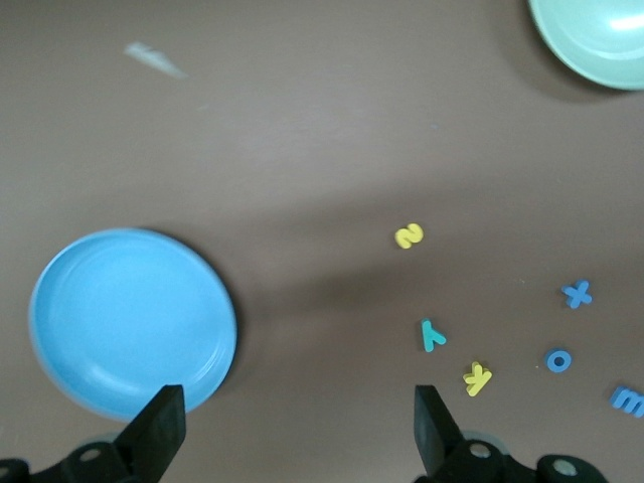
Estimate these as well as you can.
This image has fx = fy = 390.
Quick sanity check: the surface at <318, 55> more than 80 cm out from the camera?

no

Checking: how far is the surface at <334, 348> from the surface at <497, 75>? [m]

The surface at <334, 348> and the surface at <497, 75> are 0.307 m apart.

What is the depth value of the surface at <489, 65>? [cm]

Seen from the camera, the surface at <489, 65> lies at a depth of 35.3 cm.

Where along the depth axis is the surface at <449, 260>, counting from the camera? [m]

In this image, the depth of the surface at <449, 260> is roughly 0.390 m.

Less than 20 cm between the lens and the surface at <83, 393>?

no

